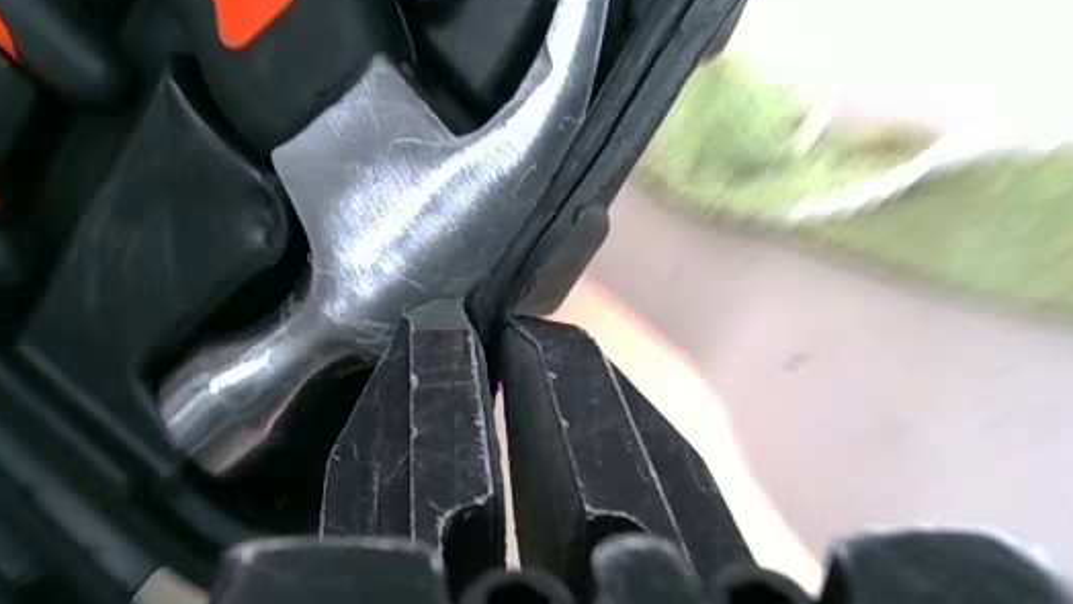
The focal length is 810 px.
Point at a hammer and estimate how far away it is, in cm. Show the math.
Position in the image: (398, 209)
Edge pixels: (351, 89), (509, 246)
Size in pixels = √((509 - 351)² + (246 - 89)²) = 223 px
Physical size ≈ 3.5 cm
Depth = focal length · physical size / size in pixels = 810 · 3.5 / 223 = 12.7 cm
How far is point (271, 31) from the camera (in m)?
0.128
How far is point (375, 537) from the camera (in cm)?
6.7
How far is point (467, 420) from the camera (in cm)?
7.8
